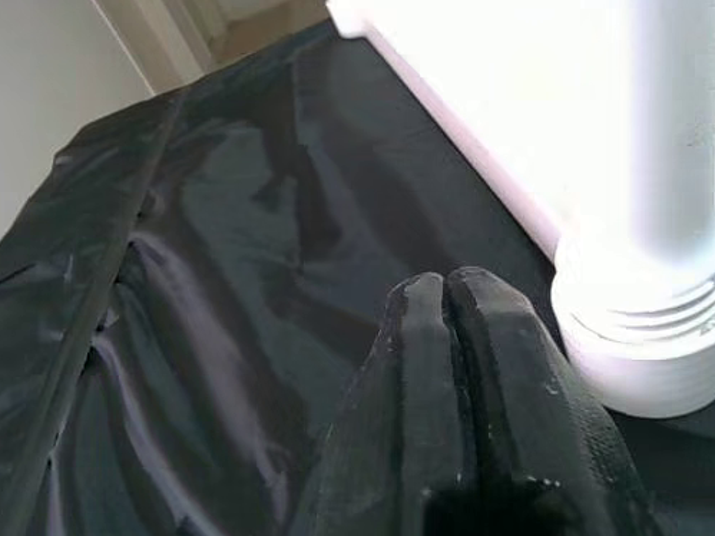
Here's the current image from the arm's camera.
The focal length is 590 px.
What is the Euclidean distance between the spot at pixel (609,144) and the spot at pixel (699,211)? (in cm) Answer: about 3.0 cm
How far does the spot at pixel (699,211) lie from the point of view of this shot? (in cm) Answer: about 12.8 cm
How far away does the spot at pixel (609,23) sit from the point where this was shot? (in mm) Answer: about 102 mm
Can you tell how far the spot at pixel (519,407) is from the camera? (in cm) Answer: about 6.1 cm
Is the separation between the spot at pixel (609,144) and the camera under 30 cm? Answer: yes
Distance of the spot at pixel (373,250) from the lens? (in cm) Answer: about 29.7 cm
